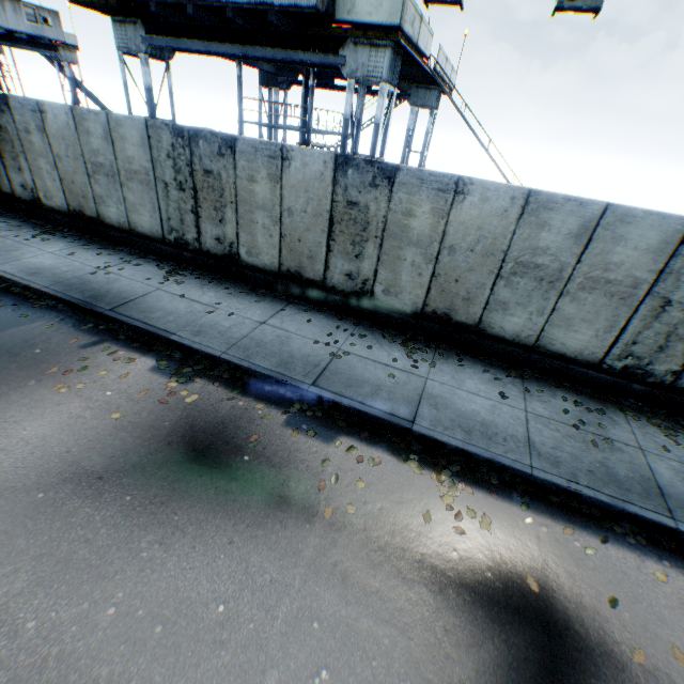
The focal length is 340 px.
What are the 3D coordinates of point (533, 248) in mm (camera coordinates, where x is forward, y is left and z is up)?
(6336, -3554, 1732)

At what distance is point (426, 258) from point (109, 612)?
7.06 meters

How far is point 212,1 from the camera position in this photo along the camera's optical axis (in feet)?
31.4

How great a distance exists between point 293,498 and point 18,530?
3.00 metres

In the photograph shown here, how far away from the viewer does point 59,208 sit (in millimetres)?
10609

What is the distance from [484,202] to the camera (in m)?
6.29

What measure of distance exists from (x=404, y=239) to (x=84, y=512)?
6743mm

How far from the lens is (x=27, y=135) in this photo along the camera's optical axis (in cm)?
968

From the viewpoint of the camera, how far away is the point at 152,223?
949 centimetres

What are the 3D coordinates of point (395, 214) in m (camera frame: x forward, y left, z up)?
(6.96, -1.10, 2.60)

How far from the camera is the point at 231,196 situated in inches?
322

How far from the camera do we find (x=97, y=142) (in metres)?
8.89

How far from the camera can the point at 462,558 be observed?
4113mm

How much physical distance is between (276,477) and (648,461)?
19.6ft

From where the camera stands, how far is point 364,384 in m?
6.32

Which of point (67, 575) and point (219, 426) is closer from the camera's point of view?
point (67, 575)

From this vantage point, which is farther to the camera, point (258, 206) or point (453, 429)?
point (258, 206)

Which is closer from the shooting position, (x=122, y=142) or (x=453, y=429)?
(x=453, y=429)

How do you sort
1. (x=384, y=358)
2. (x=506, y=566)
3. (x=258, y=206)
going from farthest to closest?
1. (x=258, y=206)
2. (x=384, y=358)
3. (x=506, y=566)

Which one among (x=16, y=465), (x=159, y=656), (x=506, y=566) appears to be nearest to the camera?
(x=159, y=656)

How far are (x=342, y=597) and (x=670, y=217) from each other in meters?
7.24

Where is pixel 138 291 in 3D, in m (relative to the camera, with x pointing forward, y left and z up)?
(8.14, 4.85, 1.21)

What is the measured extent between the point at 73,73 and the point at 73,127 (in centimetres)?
3223
